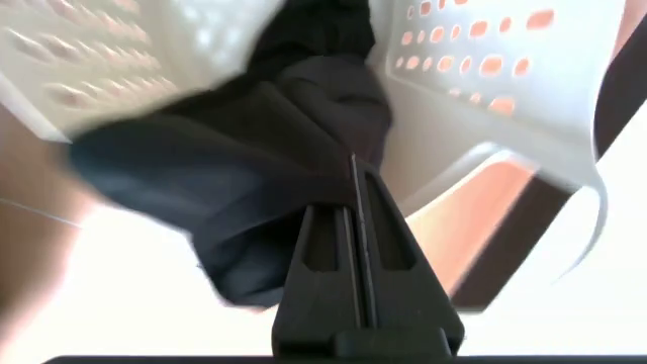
**Question:** Is point (458, 134) or point (133, 255) the nearer one?
**Answer:** Point (458, 134)

**Question:** Need depth of point (41, 337) from the camera. [centimetres]
**Answer:** Roughly 51.3 cm

**Question:** please estimate depth for point (559, 78)
[centimetres]
**Answer:** Roughly 22.6 cm

**Question:** Of the two, point (610, 100) and point (547, 74), which one is farther back?
**Answer:** Point (610, 100)

**Question:** What depth would a depth sensor at the camera report for point (630, 21) (centimetres)?
**Answer:** Roughly 46.9 cm

